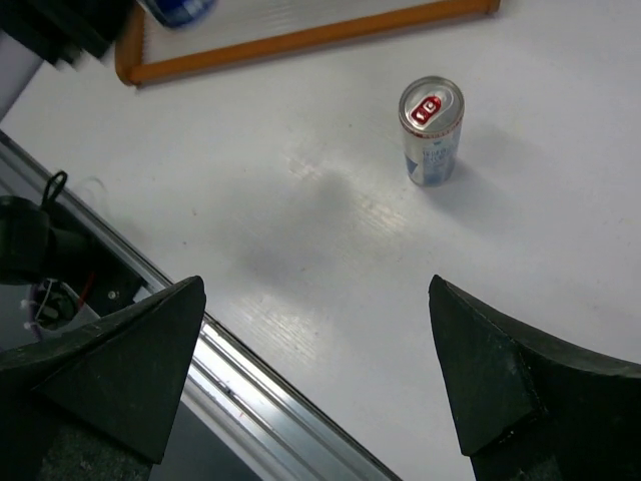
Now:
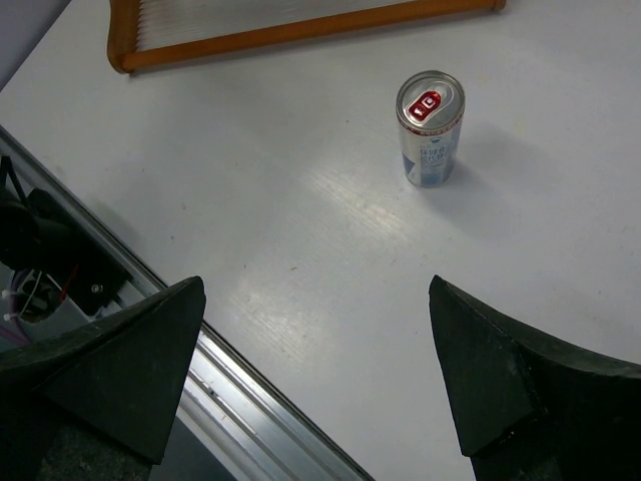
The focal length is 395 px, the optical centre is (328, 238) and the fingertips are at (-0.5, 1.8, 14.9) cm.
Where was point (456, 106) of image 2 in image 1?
[455, 109]
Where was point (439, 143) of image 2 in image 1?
[440, 145]
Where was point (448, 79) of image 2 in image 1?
[447, 84]
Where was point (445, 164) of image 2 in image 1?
[446, 164]
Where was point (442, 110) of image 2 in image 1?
[442, 114]
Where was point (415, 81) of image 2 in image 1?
[416, 87]
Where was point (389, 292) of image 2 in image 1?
[396, 288]
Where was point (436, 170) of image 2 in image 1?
[438, 170]
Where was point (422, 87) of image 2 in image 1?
[423, 92]
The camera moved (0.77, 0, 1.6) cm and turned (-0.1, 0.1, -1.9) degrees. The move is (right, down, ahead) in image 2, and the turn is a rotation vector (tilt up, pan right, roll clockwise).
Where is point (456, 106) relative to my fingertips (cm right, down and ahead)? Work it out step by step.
Match in image 1: (455, 109)
Lens distortion: small
Without the rotation = (455, 109) rotated by (0.1, -0.1, 1.9) degrees = (459, 113)
Parallax in y = 113 - 106 = 7 px, too small to triangulate
Depth by eye ≈ 29.3 cm
Right of the camera = (x - centre x) * depth / focal length = (456 - 328) * 29.3 / 395 = 9.5 cm
Down from the camera = (y - centre y) * depth / focal length = (106 - 238) * 29.3 / 395 = -9.8 cm
Offset = (right, down, depth) - fingertips = (9.5, -9.8, 29.3) - (-0.5, 1.8, 14.9) = (10.0, -11.6, 14.4) cm
If I closed now, would that point be between the fingertips? no
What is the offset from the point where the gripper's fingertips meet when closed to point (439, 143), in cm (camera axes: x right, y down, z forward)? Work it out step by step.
Match in image 1: (440, 145)
Lens distortion: small
Without the rotation = (440, 145) rotated by (0.1, -0.1, 1.9) degrees = (442, 148)
Parallax in y = 148 - 143 = 5 px, too small to triangulate
Depth by eye ≈ 31.4 cm
Right of the camera = (x - centre x) * depth / focal length = (439 - 328) * 31.4 / 395 = 8.8 cm
Down from the camera = (y - centre y) * depth / focal length = (143 - 238) * 31.4 / 395 = -7.6 cm
Offset = (right, down, depth) - fingertips = (8.8, -7.6, 31.4) - (-0.5, 1.8, 14.9) = (9.3, -9.4, 16.5) cm
If I closed now, would that point be between the fingertips? no
